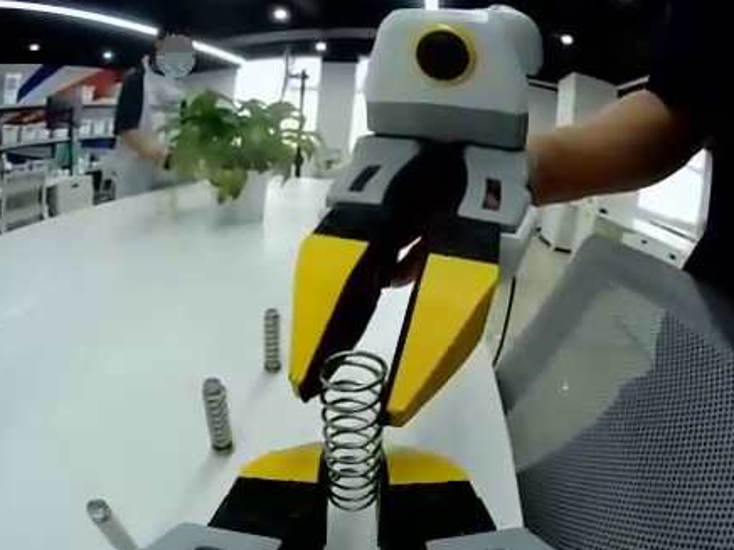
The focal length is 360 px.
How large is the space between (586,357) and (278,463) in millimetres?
277

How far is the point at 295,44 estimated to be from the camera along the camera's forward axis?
463.8 cm

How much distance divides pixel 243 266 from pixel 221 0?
457.2 centimetres

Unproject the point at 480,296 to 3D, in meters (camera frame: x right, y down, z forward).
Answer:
(0.029, 0.006, 0.087)

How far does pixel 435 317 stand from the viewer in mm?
85

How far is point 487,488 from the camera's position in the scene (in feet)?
0.633

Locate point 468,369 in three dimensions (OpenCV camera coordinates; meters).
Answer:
(0.100, 0.092, 0.330)

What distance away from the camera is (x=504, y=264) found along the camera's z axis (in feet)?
0.377

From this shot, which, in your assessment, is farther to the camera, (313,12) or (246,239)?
(313,12)

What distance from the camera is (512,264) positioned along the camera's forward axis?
11.6 cm

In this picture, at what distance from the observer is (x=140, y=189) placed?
50.67 inches

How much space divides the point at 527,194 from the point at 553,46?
198.61 inches

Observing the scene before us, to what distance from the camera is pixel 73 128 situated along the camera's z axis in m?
2.560

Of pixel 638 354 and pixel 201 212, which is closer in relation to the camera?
pixel 638 354

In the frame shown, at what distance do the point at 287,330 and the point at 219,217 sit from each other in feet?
1.807

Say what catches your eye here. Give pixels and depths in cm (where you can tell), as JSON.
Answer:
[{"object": "potted plant", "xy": [236, 145], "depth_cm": 74.6}, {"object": "pin", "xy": [100, 512], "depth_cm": 9.0}, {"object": "steel spring", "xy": [354, 433]}, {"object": "mesh chair", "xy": [670, 436]}]

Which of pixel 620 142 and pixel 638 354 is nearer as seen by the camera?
pixel 638 354

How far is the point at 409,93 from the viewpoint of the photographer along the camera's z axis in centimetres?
14.5
